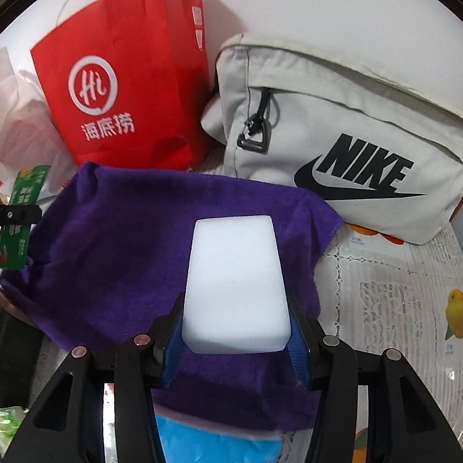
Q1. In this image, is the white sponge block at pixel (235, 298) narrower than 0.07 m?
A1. Yep.

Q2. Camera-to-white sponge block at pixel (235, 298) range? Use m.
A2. 0.103 m.

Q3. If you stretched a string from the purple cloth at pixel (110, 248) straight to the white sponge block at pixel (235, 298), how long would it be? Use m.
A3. 0.179 m.

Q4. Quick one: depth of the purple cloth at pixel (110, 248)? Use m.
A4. 0.214 m.

